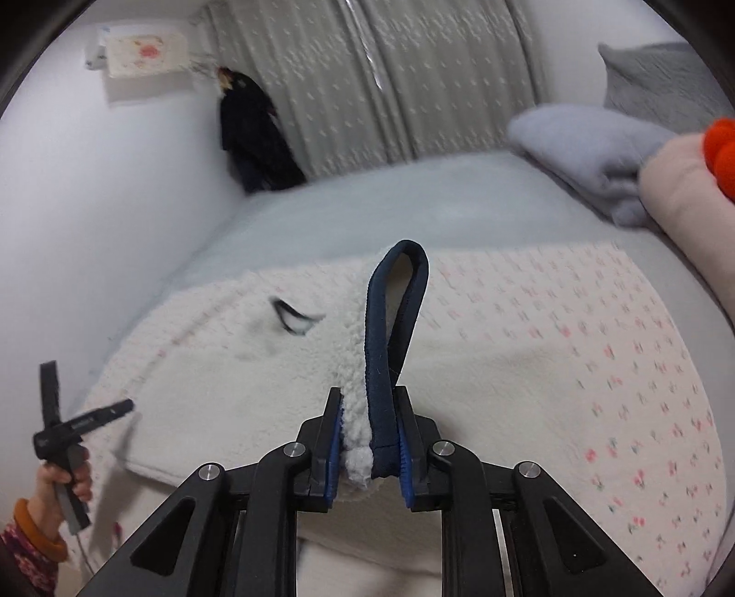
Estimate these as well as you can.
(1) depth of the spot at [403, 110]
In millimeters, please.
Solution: Relative to the camera, the spot at [403, 110] sits at a depth of 1607 millimeters.
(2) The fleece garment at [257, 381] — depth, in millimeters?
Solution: The distance from the camera to the fleece garment at [257, 381] is 309 millimeters.
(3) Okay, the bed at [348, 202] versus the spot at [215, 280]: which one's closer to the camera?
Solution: Of the bed at [348, 202] and the spot at [215, 280], the camera is closer to the spot at [215, 280].
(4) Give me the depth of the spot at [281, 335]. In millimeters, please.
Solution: From where the picture was taken, the spot at [281, 335] is about 358 millimeters away.
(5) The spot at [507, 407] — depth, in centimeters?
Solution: The camera sees the spot at [507, 407] at a depth of 21.4 centimeters.
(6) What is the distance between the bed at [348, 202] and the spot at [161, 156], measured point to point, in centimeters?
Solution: The straight-line distance between the bed at [348, 202] and the spot at [161, 156] is 151.8 centimeters.
